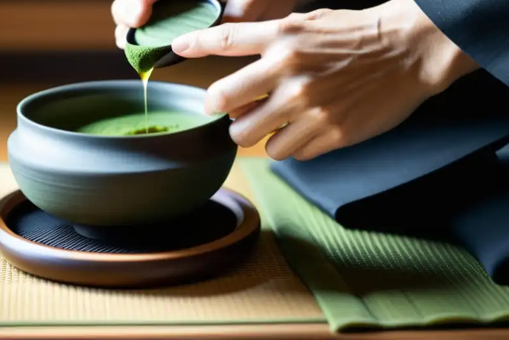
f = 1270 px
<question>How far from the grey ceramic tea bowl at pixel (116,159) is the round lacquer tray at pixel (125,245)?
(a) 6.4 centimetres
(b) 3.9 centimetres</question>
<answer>(a)</answer>
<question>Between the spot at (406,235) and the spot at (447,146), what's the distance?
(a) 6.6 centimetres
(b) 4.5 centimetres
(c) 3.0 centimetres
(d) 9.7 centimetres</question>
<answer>(a)</answer>
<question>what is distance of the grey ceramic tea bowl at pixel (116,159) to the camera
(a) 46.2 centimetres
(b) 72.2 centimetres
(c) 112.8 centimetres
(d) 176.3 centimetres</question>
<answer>(b)</answer>
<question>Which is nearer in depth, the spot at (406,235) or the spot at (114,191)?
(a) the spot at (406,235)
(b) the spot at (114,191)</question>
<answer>(b)</answer>
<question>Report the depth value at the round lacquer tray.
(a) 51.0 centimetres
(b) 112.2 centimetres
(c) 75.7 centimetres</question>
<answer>(c)</answer>
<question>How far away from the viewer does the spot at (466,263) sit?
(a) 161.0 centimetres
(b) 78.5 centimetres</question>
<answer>(b)</answer>
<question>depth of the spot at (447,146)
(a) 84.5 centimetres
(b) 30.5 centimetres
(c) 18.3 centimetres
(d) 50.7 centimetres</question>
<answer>(a)</answer>
